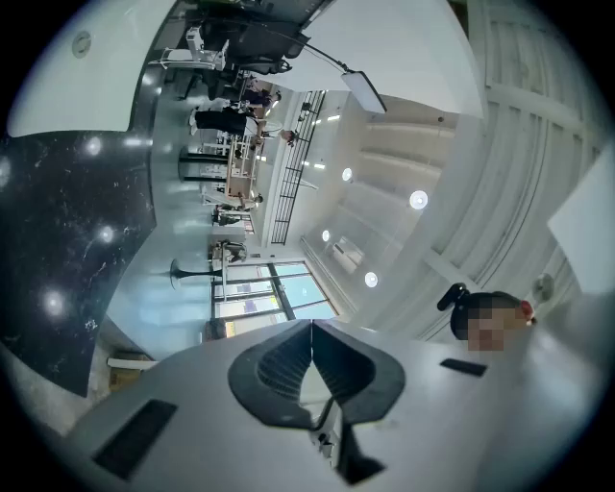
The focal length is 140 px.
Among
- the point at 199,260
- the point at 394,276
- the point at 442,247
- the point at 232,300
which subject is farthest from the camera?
the point at 232,300

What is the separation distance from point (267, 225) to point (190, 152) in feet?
16.627

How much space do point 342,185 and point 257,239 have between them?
5.435 m

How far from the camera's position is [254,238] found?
24.947 ft

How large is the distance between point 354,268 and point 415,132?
237.73 inches

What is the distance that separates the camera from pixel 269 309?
4958 millimetres

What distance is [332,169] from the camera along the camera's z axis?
21.995ft

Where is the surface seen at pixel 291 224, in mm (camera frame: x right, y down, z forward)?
(-932, -1311, 7665)

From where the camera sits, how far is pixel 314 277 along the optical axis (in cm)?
691.6

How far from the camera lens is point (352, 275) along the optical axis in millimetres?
6328

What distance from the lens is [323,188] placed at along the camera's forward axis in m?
7.167

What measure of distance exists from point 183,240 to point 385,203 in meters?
6.439

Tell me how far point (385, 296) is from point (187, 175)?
3.799 m

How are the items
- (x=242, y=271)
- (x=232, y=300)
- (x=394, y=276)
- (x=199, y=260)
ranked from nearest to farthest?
(x=394, y=276) < (x=199, y=260) < (x=232, y=300) < (x=242, y=271)

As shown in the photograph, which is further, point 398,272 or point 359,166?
point 359,166

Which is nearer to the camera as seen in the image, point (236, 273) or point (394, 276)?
point (394, 276)

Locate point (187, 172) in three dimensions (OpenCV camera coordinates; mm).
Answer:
(-2202, -1392, 2005)

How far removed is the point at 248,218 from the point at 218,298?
5.987 meters

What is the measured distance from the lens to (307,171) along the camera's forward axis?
23.129ft

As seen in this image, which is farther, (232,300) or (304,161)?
(304,161)

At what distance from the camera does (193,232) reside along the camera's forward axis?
290.4 cm

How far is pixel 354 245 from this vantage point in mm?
6005

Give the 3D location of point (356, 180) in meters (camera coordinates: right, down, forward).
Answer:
(2.336, -3.426, 6.651)
